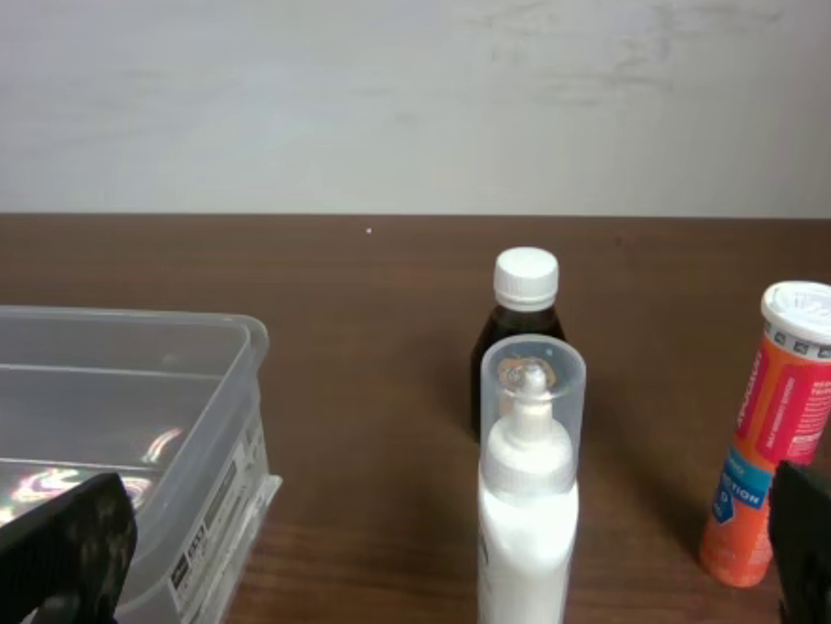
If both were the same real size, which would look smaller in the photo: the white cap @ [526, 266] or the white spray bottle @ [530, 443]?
the white cap

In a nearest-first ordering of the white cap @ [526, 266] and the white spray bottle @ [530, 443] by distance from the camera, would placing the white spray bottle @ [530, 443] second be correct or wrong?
wrong

